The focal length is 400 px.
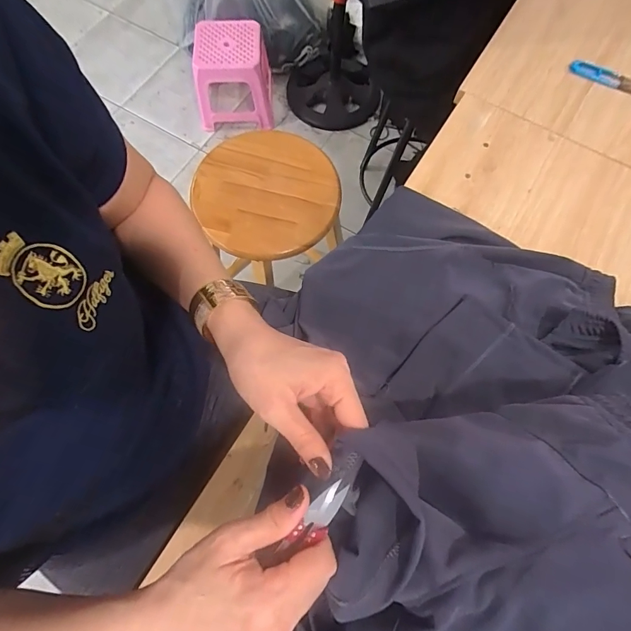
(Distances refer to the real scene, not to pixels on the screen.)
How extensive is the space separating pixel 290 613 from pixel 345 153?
1535 mm

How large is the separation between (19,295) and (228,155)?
654 millimetres

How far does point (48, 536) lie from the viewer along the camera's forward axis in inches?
13.81

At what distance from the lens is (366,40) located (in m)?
0.844

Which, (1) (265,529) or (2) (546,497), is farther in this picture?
(2) (546,497)

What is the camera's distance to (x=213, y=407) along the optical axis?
1.526 ft

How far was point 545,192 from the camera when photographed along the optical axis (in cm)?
58.3

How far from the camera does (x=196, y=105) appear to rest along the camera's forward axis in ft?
4.837

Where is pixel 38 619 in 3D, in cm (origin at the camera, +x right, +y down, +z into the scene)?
(-17.7, 19.5, 25.4)

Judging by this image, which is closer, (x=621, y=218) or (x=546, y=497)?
(x=546, y=497)

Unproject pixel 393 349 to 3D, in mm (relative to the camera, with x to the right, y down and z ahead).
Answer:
(92, 41, 470)

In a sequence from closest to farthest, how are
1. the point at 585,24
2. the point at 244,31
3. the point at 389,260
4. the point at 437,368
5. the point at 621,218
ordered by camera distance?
the point at 437,368 < the point at 389,260 < the point at 621,218 < the point at 585,24 < the point at 244,31

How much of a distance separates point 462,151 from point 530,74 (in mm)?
217

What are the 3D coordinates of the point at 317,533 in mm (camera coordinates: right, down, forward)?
(1, 139, 253)

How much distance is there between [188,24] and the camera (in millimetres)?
1450

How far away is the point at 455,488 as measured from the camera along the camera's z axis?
0.308 m

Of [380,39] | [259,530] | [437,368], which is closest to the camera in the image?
[259,530]

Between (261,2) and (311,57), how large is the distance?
0.855 feet

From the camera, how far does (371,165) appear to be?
1.545 m

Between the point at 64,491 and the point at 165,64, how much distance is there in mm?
1896

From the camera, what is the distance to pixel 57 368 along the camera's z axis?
0.737ft

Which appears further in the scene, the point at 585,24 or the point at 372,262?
the point at 585,24

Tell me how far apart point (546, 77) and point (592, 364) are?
51.4 cm
